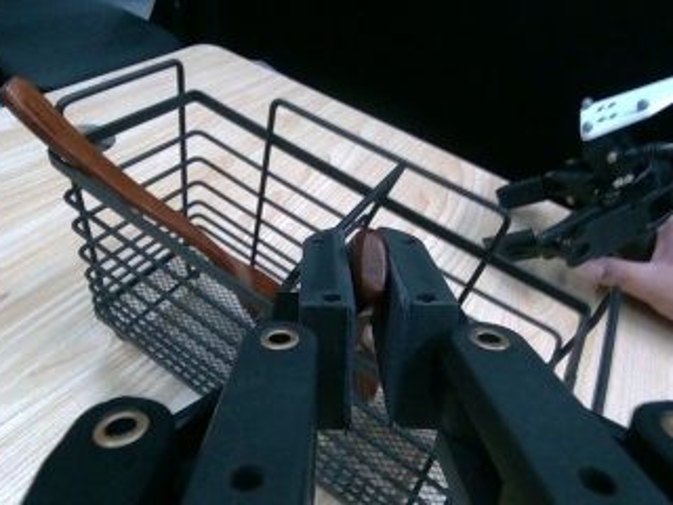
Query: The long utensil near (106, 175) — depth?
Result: 17.3 cm.
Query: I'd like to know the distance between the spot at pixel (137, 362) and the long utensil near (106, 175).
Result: 12.6 cm.
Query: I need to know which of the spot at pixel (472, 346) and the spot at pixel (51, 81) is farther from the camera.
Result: The spot at pixel (51, 81).
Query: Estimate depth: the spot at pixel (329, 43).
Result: 137.7 cm.
